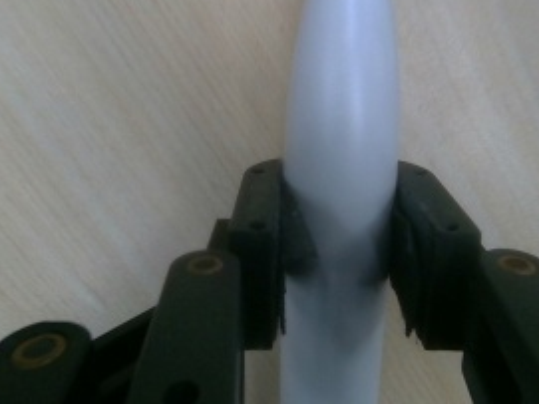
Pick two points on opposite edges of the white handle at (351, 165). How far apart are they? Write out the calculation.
Real span ≈ 2.3 cm
Opposite edges: (283, 163), (396, 167)
Span in pixels = √((396 - 283)² + (167 - 163)²) = 113 px
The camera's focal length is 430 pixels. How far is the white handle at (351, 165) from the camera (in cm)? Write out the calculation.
Depth = focal length × real span / span in pixels = 430 × 2.3 / 113 = 8.8 cm
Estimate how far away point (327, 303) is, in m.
0.088
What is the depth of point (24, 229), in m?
0.127
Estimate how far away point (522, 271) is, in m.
0.067
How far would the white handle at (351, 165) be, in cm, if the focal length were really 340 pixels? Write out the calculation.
Depth = focal length × real span / span in pixels = 340 × 2.3 / 113 = 6.9 cm
